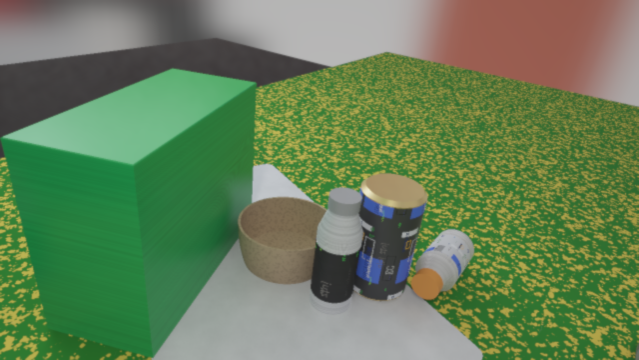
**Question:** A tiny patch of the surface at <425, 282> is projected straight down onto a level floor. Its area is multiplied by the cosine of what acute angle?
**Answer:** 89 deg

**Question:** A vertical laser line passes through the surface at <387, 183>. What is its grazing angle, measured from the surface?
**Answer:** 90 deg

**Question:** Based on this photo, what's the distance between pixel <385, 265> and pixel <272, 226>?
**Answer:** 17 cm

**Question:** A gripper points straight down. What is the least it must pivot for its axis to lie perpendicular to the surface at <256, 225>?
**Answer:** 80 deg

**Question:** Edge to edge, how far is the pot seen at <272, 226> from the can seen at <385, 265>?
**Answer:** 2 cm

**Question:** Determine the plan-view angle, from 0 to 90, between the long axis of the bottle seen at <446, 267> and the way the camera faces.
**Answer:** 32 deg

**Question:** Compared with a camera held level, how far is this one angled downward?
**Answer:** 27 deg

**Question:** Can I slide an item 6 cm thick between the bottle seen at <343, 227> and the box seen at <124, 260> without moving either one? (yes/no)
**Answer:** yes

